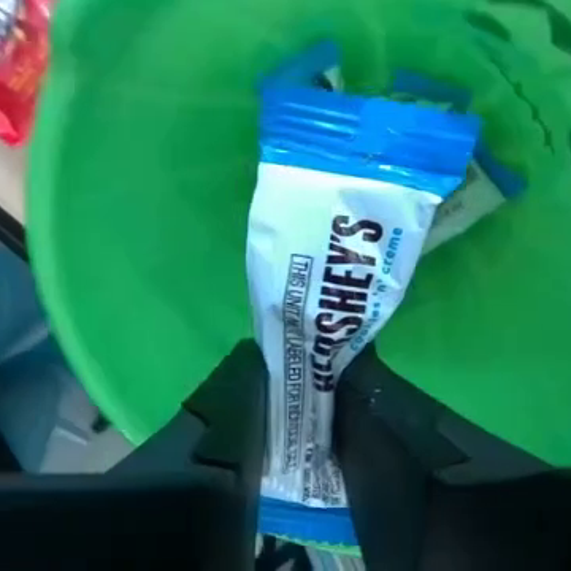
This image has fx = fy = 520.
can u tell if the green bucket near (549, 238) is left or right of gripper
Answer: right
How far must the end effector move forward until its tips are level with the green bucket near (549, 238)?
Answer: about 6.2cm
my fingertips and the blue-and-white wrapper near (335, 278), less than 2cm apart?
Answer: no
